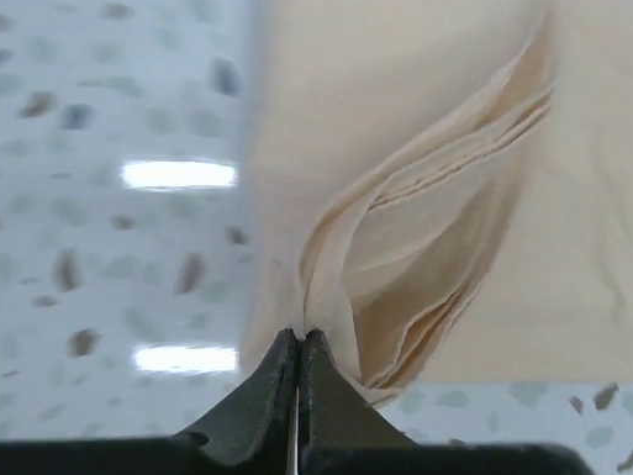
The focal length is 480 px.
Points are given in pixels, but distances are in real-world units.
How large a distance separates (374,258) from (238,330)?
0.096 meters

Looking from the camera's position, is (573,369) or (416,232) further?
(573,369)

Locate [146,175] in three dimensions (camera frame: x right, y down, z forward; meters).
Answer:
(-0.100, -0.036, 0.287)

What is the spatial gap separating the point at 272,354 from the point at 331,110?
7.69 inches

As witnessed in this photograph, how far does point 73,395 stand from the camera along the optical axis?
29.9cm

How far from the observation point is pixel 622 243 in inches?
11.39

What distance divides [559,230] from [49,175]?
12.03 inches

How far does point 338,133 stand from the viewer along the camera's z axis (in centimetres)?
28.4

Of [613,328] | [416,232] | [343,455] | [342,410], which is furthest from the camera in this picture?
[613,328]

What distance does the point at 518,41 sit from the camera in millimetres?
277

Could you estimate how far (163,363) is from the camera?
29.8 centimetres

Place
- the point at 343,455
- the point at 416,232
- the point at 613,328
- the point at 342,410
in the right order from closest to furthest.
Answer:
the point at 343,455
the point at 342,410
the point at 416,232
the point at 613,328

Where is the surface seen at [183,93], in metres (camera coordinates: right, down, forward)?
(-0.077, -0.083, 0.283)

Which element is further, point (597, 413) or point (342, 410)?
point (597, 413)

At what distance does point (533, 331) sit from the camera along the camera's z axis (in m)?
0.294

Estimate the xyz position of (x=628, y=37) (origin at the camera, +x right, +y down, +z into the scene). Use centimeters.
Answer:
(18.3, -11.7, 27.8)

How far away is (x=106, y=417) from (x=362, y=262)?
18.9cm

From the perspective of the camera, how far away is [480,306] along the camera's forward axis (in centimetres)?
28.9

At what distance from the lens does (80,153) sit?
0.938 feet

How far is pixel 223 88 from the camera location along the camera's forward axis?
28.3 cm

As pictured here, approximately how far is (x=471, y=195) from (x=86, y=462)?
0.269m

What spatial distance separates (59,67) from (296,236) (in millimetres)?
166
